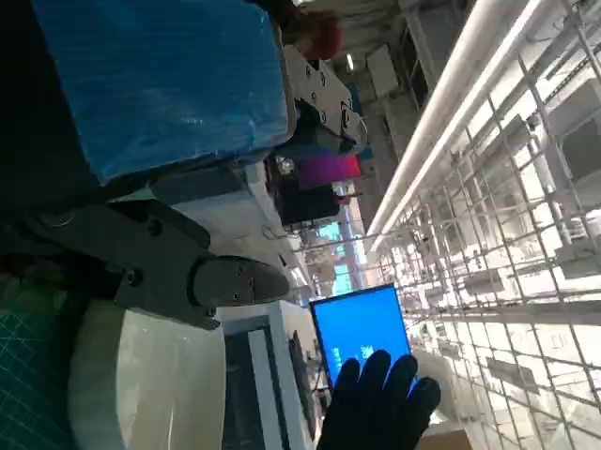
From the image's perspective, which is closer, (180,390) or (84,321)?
(84,321)

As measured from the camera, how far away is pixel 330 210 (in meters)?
2.15

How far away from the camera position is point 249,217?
2.13 meters

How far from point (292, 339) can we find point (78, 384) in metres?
1.29

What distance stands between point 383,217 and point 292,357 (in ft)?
15.46

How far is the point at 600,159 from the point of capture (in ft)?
9.08

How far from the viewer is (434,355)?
584.0cm

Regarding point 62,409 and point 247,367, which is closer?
point 62,409

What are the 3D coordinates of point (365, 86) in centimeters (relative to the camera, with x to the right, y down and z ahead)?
(102.9, -217.8, 567.6)

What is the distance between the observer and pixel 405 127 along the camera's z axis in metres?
5.30

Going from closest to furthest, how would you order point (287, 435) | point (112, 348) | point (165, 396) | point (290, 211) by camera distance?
point (112, 348) < point (165, 396) < point (287, 435) < point (290, 211)

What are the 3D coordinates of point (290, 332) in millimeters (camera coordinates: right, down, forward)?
(-35, 428, 1499)

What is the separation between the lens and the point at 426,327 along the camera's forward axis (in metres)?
5.87

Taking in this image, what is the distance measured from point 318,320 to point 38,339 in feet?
4.21

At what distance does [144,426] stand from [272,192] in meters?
1.75

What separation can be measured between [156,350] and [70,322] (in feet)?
0.46

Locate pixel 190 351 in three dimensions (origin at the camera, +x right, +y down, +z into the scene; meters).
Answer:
(-0.135, 0.153, 0.453)

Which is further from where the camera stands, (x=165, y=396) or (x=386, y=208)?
(x=386, y=208)

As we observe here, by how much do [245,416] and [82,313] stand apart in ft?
4.28

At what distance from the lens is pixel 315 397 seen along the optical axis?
1.65 metres

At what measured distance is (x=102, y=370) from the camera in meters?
0.23

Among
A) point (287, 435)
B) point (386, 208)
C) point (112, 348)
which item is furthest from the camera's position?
point (386, 208)

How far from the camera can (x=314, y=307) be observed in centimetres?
147.8
